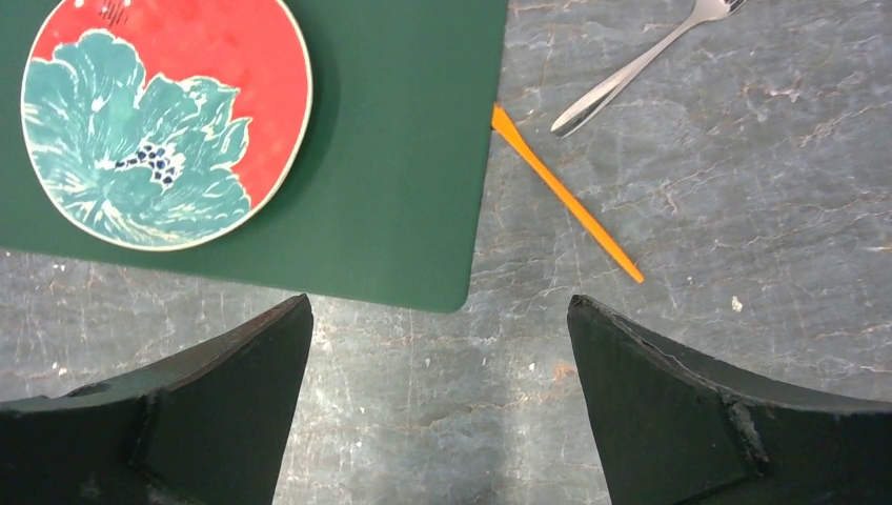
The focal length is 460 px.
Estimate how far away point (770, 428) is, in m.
0.057
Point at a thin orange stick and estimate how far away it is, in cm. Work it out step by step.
Pixel: (503, 125)
Opposite edges: (493, 113), (634, 279)
Size in pixels = √((634 - 493)² + (279 - 113)²) = 218 px
Physical size ≈ 15.2 cm
Depth = focal length · physical size / size in pixels = 460 · 15.2 / 218 = 32.1 cm
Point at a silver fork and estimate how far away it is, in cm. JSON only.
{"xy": [565, 126], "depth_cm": 32.2}
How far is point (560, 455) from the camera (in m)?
0.310
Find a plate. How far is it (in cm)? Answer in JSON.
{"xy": [168, 81], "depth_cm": 33.6}
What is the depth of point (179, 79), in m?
0.335
